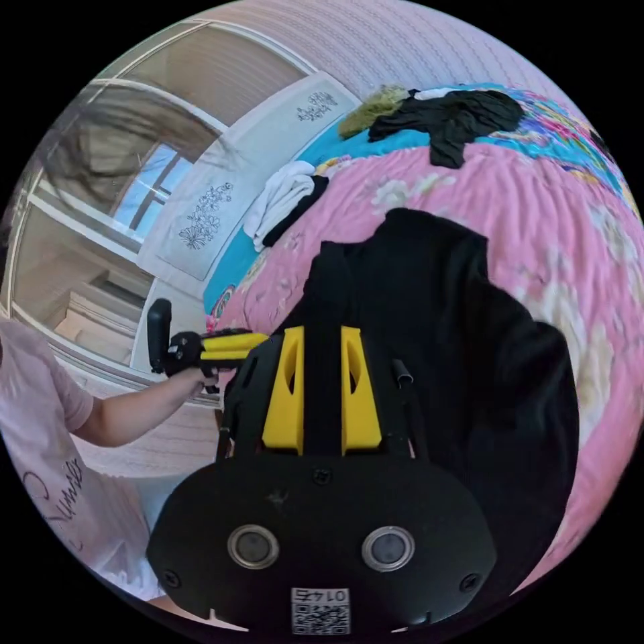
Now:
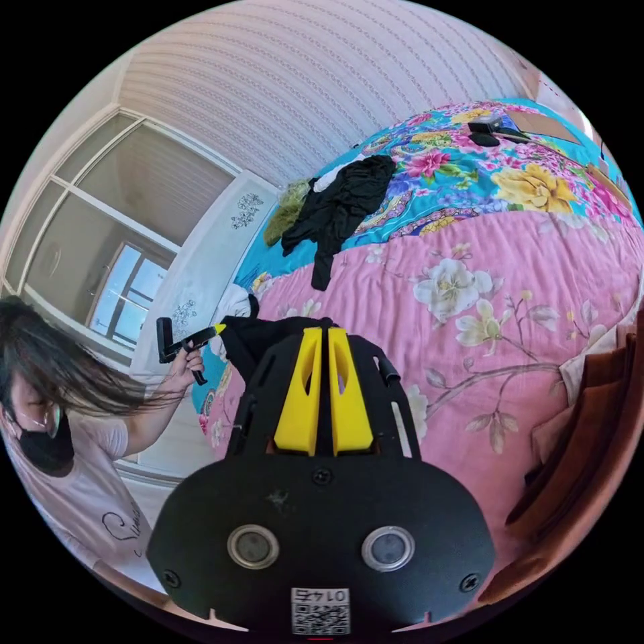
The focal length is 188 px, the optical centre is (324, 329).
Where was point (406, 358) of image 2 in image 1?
[595, 283]
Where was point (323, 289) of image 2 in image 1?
[455, 167]
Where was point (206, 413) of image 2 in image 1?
[218, 314]
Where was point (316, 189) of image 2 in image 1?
[418, 97]
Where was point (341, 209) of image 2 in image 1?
[467, 113]
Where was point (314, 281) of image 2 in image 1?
[435, 159]
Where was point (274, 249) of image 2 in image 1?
[352, 140]
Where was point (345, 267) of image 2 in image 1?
[486, 156]
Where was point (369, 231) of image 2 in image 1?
[512, 140]
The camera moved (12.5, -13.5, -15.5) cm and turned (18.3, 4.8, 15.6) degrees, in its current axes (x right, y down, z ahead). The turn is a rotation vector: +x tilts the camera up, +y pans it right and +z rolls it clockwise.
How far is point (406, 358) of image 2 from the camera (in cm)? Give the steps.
Same point in image 1: (595, 283)
Lens distortion: too large to triangulate
Depth by eye ≈ 24.6 cm
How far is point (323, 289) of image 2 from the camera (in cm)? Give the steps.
Same point in image 1: (455, 167)
Lens distortion: too large to triangulate
Depth by eye ≈ 43.3 cm
